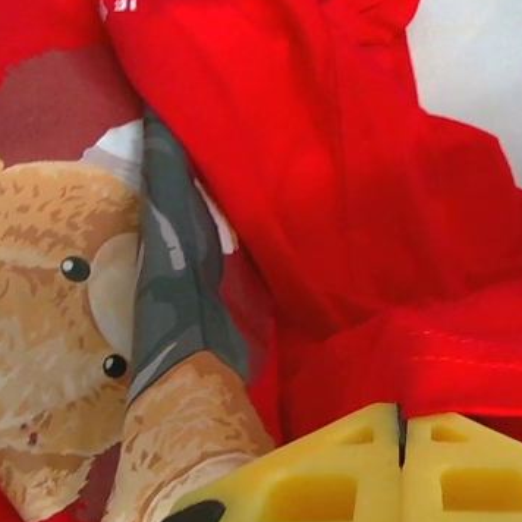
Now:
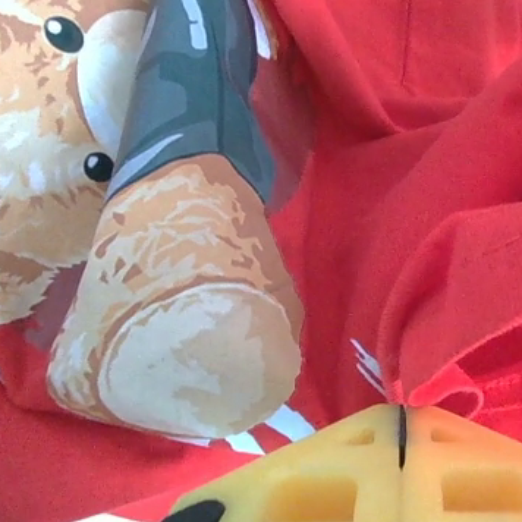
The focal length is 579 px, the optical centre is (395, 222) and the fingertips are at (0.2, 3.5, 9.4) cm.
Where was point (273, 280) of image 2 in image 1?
[258, 444]
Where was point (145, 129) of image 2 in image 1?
[149, 345]
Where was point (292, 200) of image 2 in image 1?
[264, 370]
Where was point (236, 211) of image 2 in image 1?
[224, 394]
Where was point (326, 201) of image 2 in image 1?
[293, 369]
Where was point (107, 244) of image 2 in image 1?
[133, 441]
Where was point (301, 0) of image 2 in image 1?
[251, 216]
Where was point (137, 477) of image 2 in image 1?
out of view
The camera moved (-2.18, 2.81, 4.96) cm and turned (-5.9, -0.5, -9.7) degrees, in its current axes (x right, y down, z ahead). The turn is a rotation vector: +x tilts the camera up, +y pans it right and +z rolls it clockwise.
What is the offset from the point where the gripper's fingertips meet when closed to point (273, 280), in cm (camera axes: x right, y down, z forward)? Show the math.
In image 1: (258, 444)
Lens distortion: small
With the camera's turn undone = (258, 444) rotated by (5.9, 0.5, 9.7) degrees = (238, 353)
Parallax in y = 353 − 280 = 73 px
Pixels from centre = 353 − 222 = 131 px
Depth = (focal length × move down − pixels from centre × move ahead) / parallax = (579 × 2.81 − 131 × 4.96) / 73 = (1626.99 − 649.76) / 73 = 977.23 / 73 = 13.4 cm
Right of the camera = (x − centre x) × depth / focal length = (273 − 395) × 13.4 / 579 = -2.8 cm
Down from the camera = (y − centre y) × depth / focal length = (280 − 222) × 13.4 / 579 = 1.3 cm
Offset = (right, down, depth) − fingertips = (-2.8, 1.3, 13.4) − (0.2, 3.5, 9.4) = (-3.0, -2.2, 4.0) cm
Would closing now pinch that exact spot? no
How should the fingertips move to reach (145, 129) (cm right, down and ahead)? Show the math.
In image 1: (149, 345)
Lens distortion: small
With the camera's turn undone = (149, 345) rotated by (5.9, 0.5, 9.7) degrees = (146, 242)
Parallax in y = 242 − 129 = 113 px
Pixels from centre = 242 − 222 = 20 px
Depth = (focal length × move down − pixels from centre × move ahead) / parallax = (579 × 2.81 − 20 × 4.96) / 113 = (1626.99 − 99.2) / 113 = 1527.79 / 113 = 13.5 cm
Right of the camera = (x − centre x) × depth / focal length = (145 − 395) × 13.5 / 579 = -5.8 cm
Down from the camera = (y − centre y) × depth / focal length = (129 − 222) × 13.5 / 579 = -2.2 cm
Offset = (right, down, depth) − fingertips = (-5.8, -2.2, 13.5) − (0.2, 3.5, 9.4) = (-6.0, -5.7, 4.1) cm
Would closing now pinch that exact spot? no
